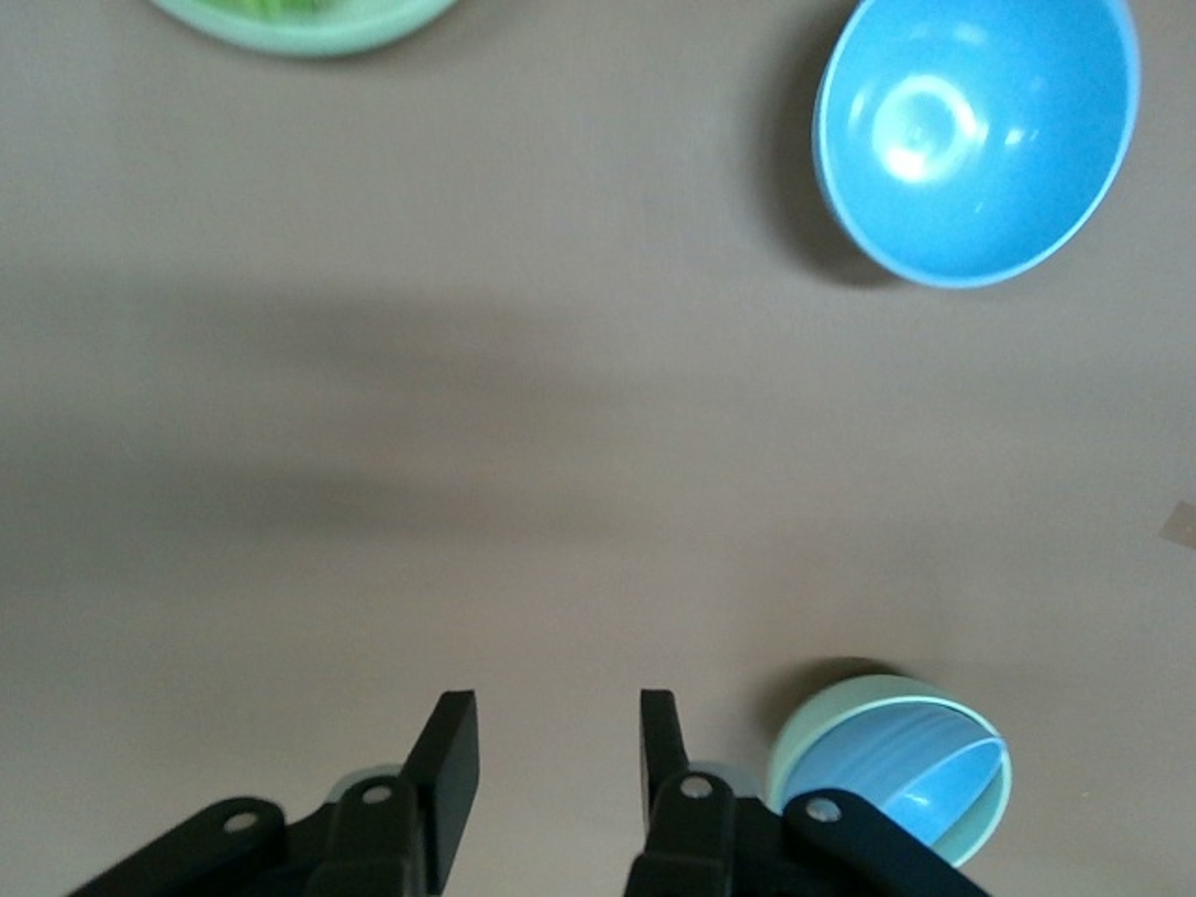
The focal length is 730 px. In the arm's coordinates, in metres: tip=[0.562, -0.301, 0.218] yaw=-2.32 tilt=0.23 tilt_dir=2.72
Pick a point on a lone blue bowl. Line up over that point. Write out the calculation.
Lone blue bowl: pixel (974, 133)
Spot straight below the gripper: (550, 446)
Error right in the picture ≈ 0.205 m
Error up in the picture ≈ 0.148 m
Picture right, in the arm's axes = (cos(yaw), sin(yaw)) = (cos(-2.32), sin(-2.32)) = (-0.681, -0.732)
Picture up, in the arm's axes = (-sin(yaw), cos(yaw)) = (0.732, -0.681)
Move = error right × picture right + error up × picture up = 0.205 × (-0.681, -0.732) + 0.148 × (0.732, -0.681) = (-0.031, -0.251) m
Target = tip + move = (0.562, -0.301) + (-0.031, -0.251) = (0.531, -0.552) m
Length of the move = √((-0.031)² + (-0.251)²) = 0.253 m
Already lined up (within 0.02 m)? 0.253 ≥ 0.02, so no
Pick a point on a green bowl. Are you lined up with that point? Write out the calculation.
Green bowl: pixel (802, 731)
Spot straight below the gripper: (550, 446)
Error right in the picture ≈ 0.130 m
Error up in the picture ≈ -0.155 m
Picture right, in the arm's axes = (cos(yaw), sin(yaw)) = (cos(-2.32), sin(-2.32)) = (-0.681, -0.732)
Picture up, in the arm's axes = (-sin(yaw), cos(yaw)) = (0.732, -0.681)
Move = error right × picture right + error up × picture up = 0.130 × (-0.681, -0.732) + (-0.155) × (0.732, -0.681) = (-0.202, 0.010) m
Target = tip + move = (0.562, -0.301) + (-0.202, 0.010) = (0.360, -0.291) m
Length of the move = √((-0.202)² + 0.010²) = 0.202 m
Lined up (within 0.02 m)? 0.202 ≥ 0.02, so no
